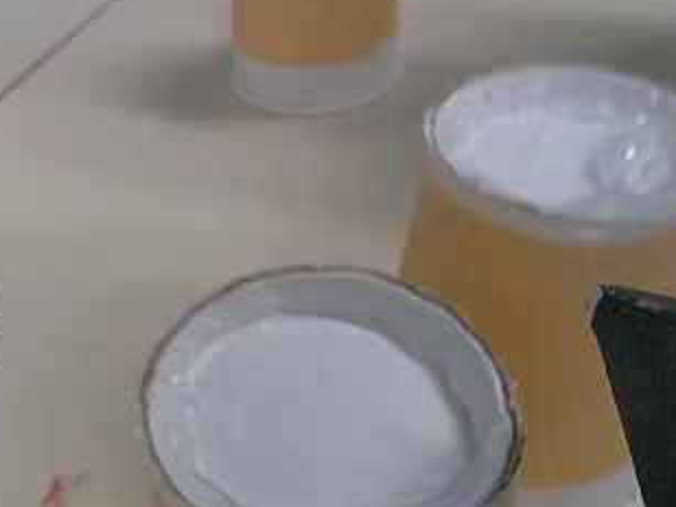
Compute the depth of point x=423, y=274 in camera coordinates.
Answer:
17.7 centimeters.
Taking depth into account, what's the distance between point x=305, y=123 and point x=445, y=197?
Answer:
16.2 centimeters.
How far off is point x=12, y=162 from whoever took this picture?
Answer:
30.3 centimeters.
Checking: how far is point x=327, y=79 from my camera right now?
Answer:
31.8 centimeters.
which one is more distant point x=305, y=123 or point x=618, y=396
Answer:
Point x=305, y=123.
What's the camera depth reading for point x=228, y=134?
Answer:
31.6 centimeters.
